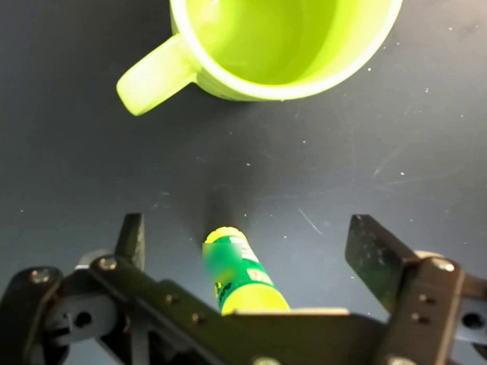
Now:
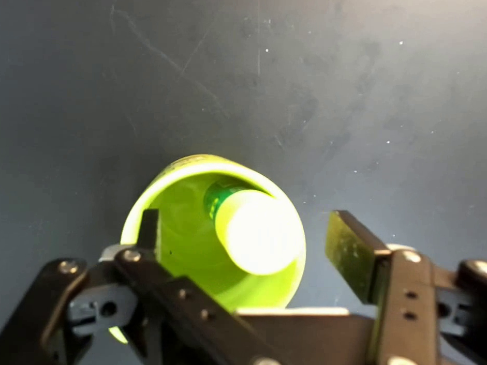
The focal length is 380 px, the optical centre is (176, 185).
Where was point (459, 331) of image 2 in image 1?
on the gripper
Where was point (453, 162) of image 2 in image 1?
out of view
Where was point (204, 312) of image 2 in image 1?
on the gripper
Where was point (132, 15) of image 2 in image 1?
out of view
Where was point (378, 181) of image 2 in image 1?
[468, 49]
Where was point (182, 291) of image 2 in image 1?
on the gripper
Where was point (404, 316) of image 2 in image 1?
on the gripper
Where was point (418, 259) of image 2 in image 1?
on the gripper
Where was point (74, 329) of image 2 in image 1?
on the gripper
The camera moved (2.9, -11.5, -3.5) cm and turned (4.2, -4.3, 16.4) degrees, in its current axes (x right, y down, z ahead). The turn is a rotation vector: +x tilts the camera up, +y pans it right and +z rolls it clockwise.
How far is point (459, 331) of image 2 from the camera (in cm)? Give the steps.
Same point in image 1: it moves with the camera, so can't triangulate
Depth by eye: about 11.5 cm
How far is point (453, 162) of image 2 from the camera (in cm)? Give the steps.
Same point in image 1: out of view, so can't triangulate
Depth by eye: about 26.2 cm
